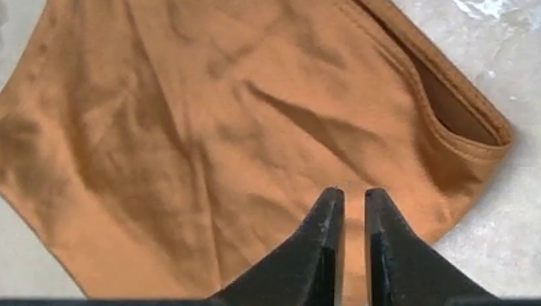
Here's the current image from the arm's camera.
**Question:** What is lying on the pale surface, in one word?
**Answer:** Fabric

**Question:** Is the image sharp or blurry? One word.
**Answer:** Blurry

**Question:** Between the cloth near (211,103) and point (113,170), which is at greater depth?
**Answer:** Point (113,170) lies farther out.

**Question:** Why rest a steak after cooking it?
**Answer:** To keep it juicy

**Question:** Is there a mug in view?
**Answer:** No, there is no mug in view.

